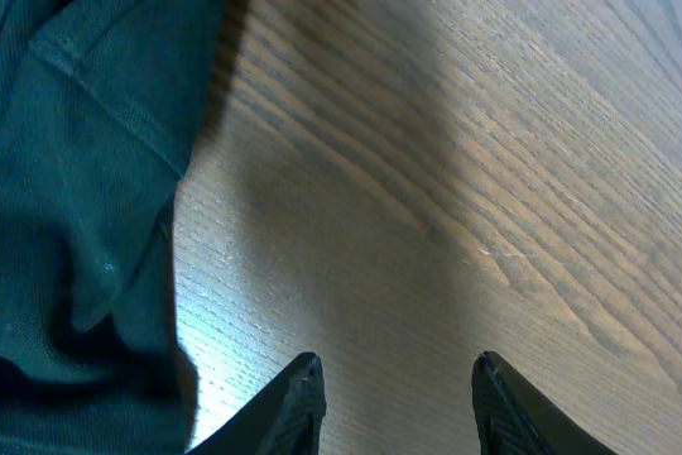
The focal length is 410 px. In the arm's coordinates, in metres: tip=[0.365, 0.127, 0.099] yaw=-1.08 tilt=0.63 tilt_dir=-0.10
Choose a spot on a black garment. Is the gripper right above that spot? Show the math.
Black garment: pixel (102, 61)
Spot straight below the gripper: (312, 309)
Offset right in the picture ≈ -0.076 m
Offset up in the picture ≈ 0.086 m
Picture right, in the arm's axes = (cos(yaw), sin(yaw)) = (cos(-1.08), sin(-1.08)) = (0.471, -0.882)
Picture up, in the arm's axes = (-sin(yaw), cos(yaw)) = (0.882, 0.471)
Move = offset right × picture right + offset up × picture up = -0.076 × (0.471, -0.882) + 0.086 × (0.882, 0.471) = (0.040, 0.108) m
Goal = tip + move = (0.365, 0.127) + (0.040, 0.108) = (0.405, 0.235) m
Length of the move = √(0.040² + 0.108²) = 0.115 m
Lined up (within 0.02 m)? 0.115 ≥ 0.02, so no
